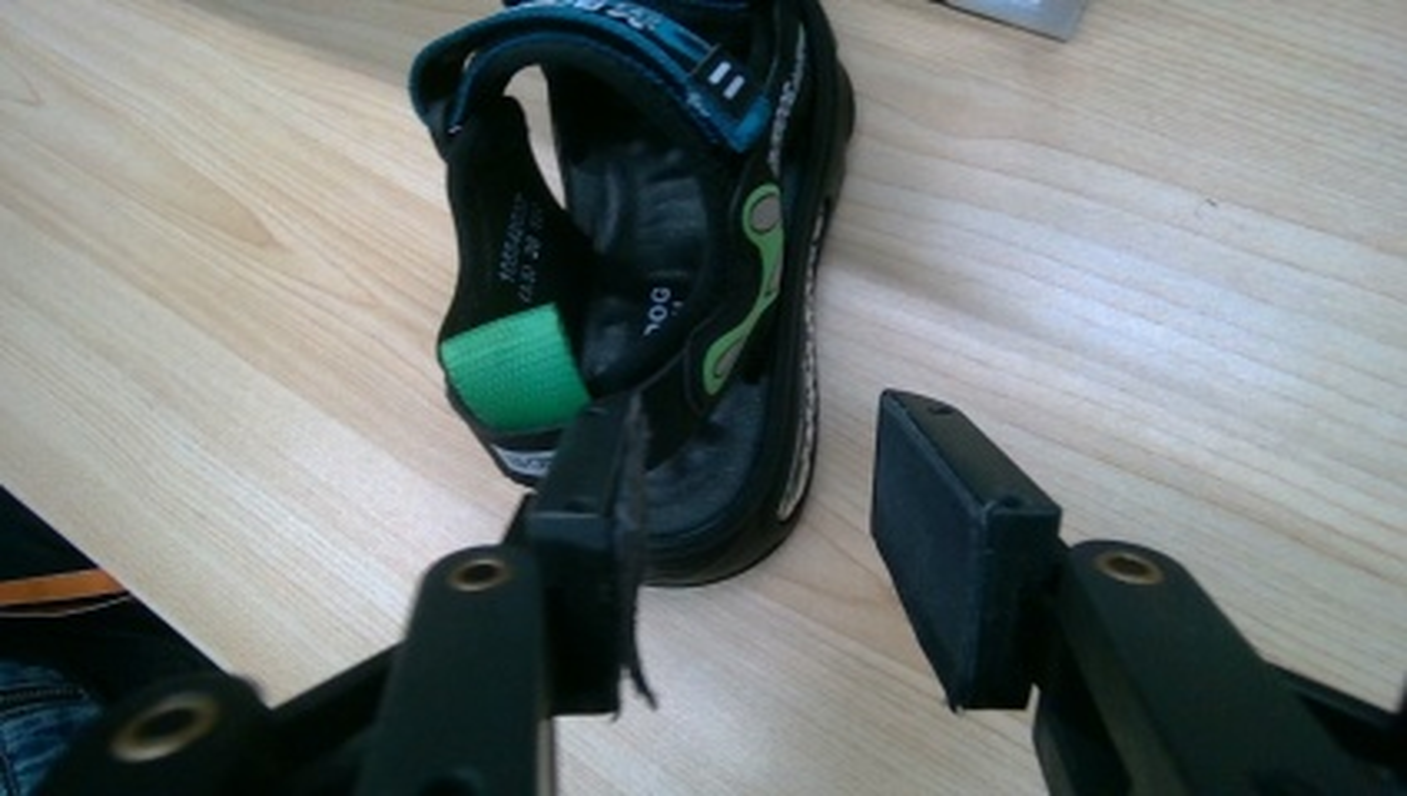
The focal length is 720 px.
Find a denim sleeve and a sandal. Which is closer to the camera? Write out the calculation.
Denim sleeve: pixel (44, 704), depth ≈ 28.9 cm
Sandal: pixel (638, 290), depth ≈ 18.5 cm
Compare the depths: 18.5 < 28.9
Closer: sandal
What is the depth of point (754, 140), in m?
0.15
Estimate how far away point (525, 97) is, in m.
0.24
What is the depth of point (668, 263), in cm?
18.5
